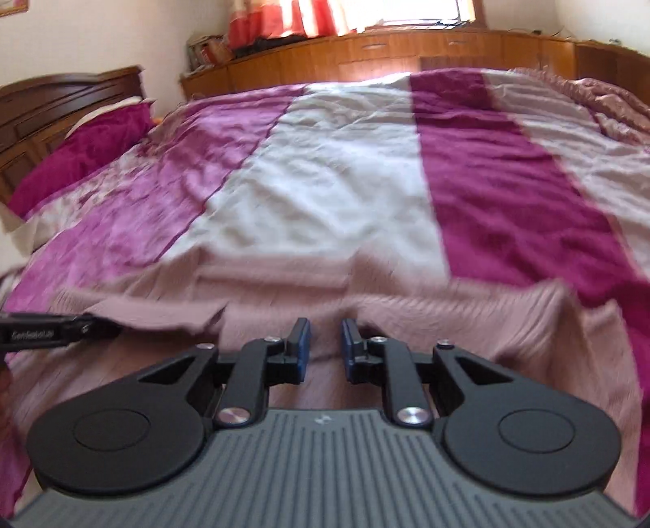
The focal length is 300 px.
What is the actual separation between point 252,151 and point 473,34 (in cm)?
192.9

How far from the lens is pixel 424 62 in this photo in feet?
5.38

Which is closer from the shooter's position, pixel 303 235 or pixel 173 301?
pixel 173 301

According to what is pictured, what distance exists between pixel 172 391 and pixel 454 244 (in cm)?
22.9

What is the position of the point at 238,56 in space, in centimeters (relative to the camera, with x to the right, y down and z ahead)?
(-65.0, -148.0, 185.3)

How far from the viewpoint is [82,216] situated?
55.1 centimetres

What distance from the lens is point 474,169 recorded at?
322mm

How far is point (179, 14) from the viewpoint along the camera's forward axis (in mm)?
1723

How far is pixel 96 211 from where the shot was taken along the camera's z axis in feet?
1.79

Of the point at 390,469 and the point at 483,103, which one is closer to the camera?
the point at 390,469

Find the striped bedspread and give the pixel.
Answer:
[325, 182]

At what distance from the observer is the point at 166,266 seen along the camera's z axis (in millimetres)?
276

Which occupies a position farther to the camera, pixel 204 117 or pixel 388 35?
pixel 388 35

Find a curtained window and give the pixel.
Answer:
[284,16]

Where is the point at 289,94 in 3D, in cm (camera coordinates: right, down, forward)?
(-9.9, -43.9, 75.2)

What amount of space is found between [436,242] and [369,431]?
0.21m

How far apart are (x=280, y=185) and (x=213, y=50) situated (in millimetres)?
2367

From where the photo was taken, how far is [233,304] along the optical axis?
22.9 cm

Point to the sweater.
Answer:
(447, 317)

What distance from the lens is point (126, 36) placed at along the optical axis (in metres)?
1.28

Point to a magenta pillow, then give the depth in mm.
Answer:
(81, 150), 749 mm
